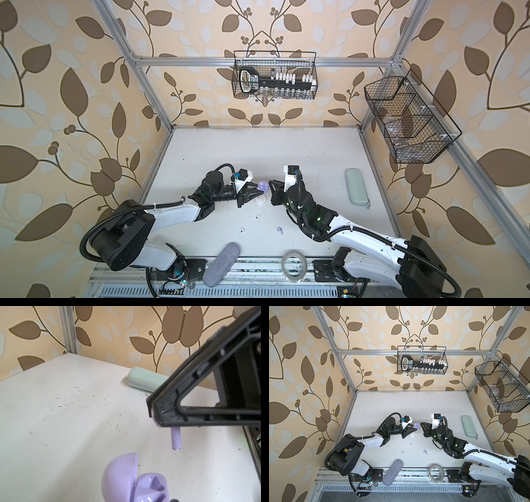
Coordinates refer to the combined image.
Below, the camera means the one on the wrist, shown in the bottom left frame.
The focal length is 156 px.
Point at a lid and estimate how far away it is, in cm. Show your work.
Location: (119, 486)
Opposite edges: (101, 479), (133, 486)
Span in the image = √((133 - 101)² + (486 - 479)²) = 33 px
Actual span ≈ 1.8 cm
Depth = focal length × actual span / span in the image = 156 × 1.8 / 33 = 8.5 cm
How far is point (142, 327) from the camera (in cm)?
61.5
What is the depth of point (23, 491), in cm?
23.9
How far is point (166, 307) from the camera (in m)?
0.56
